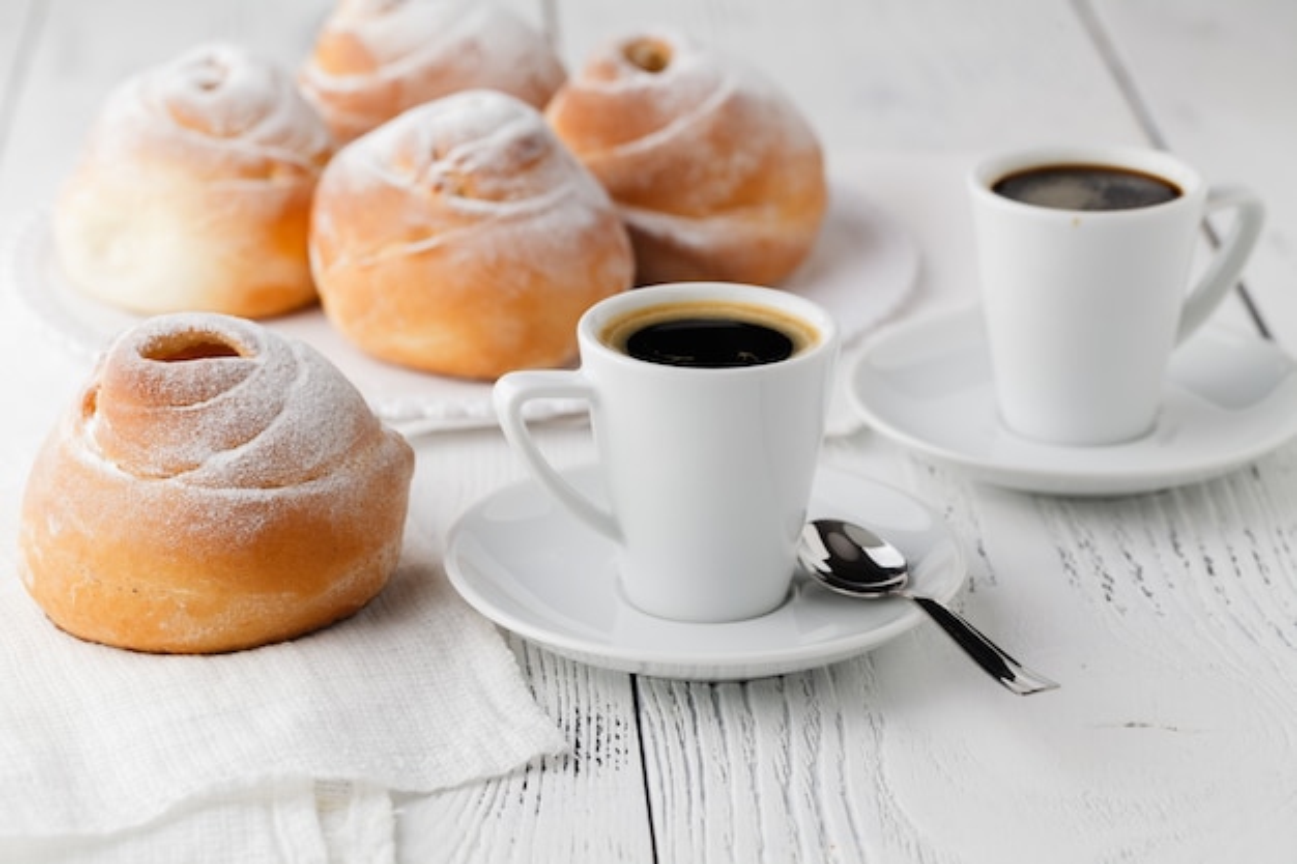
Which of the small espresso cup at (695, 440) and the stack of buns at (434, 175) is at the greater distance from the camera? the stack of buns
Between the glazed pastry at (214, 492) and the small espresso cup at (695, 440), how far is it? 113 mm
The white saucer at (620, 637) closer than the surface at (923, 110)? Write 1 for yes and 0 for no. 1
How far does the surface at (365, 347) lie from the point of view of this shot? 849 mm
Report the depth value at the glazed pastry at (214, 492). 662 mm
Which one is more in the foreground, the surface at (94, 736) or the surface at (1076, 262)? the surface at (94, 736)
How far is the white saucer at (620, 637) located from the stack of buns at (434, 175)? 214 mm
